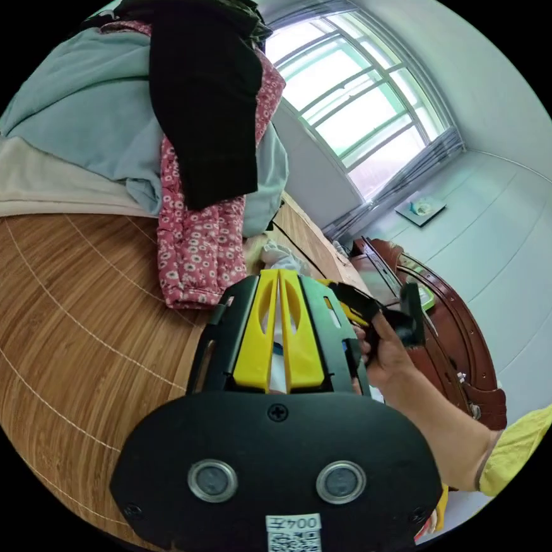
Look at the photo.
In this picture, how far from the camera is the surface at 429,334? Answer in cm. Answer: ~94.1 centimeters
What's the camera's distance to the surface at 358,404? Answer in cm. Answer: ~4.6 centimeters
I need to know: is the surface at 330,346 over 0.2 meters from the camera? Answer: no
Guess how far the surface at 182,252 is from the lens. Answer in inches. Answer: ~8.4 inches
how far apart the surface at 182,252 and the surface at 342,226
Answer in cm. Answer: ~264.3 centimeters
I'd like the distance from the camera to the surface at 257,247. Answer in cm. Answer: ~47.7 centimeters
